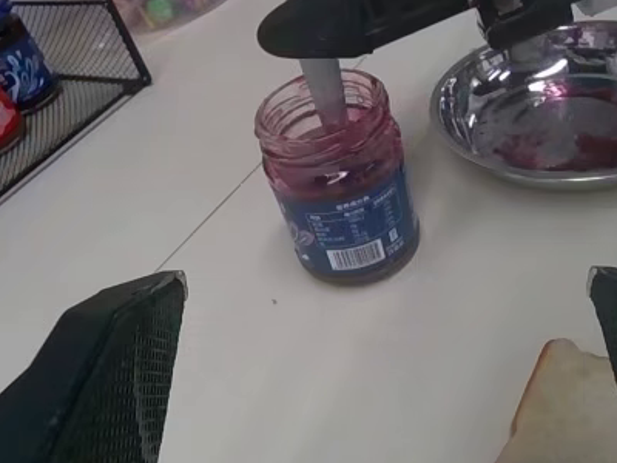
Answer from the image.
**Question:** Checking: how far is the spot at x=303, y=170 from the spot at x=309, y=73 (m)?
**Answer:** around 0.038m

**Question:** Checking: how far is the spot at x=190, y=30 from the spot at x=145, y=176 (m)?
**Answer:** around 0.223m

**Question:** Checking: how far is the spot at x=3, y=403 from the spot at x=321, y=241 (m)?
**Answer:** around 0.205m

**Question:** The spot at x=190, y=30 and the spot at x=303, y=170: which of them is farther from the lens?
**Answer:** the spot at x=190, y=30

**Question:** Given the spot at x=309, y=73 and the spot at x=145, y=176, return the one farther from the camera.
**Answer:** the spot at x=145, y=176

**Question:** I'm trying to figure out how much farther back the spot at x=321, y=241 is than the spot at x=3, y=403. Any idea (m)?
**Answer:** around 0.201m

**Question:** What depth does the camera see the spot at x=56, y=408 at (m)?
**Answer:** around 0.063m

